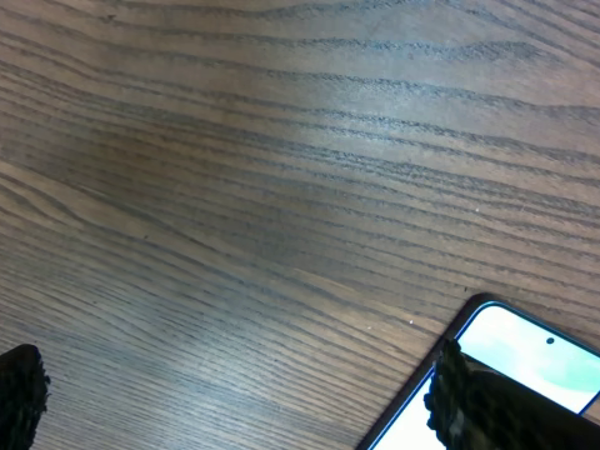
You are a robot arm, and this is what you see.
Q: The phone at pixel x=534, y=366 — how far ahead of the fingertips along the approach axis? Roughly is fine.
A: about 7 cm
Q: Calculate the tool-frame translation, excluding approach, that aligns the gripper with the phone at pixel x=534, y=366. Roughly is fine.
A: right: 13 cm, then down: 7 cm
